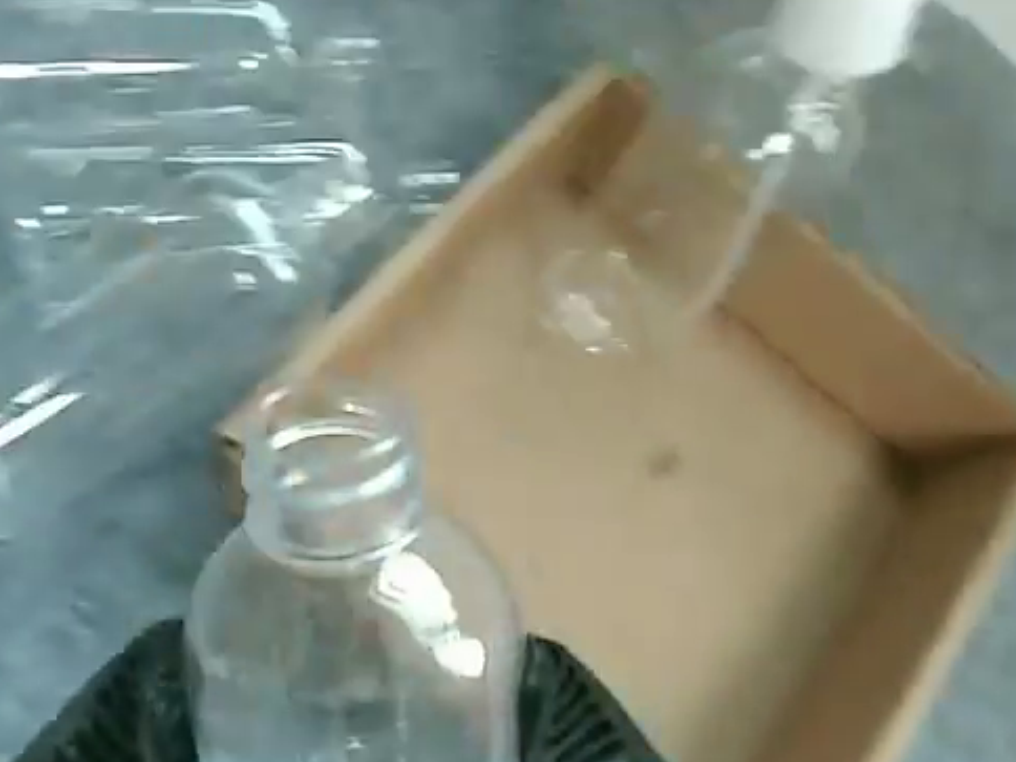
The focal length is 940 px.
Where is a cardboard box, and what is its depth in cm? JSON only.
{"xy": [763, 521], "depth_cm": 26.2}
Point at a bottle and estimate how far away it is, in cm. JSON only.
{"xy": [355, 641], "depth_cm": 10.2}
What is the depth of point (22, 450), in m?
0.227
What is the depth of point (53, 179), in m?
0.251
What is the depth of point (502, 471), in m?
0.251
